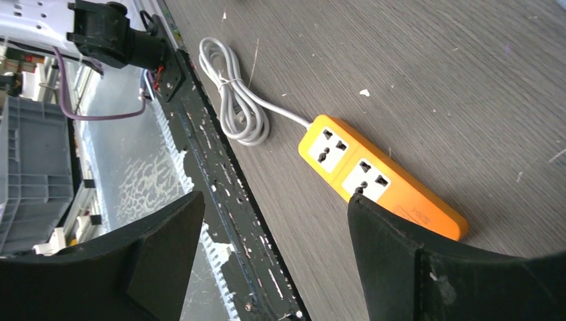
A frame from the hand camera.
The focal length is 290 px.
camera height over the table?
Around 26.7 cm
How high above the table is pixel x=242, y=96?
Around 2.6 cm
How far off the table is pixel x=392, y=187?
Around 3.0 cm
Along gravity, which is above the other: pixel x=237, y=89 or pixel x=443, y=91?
Pixel x=237, y=89
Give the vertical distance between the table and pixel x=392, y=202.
Around 3.0 cm
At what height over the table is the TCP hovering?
Around 15.6 cm
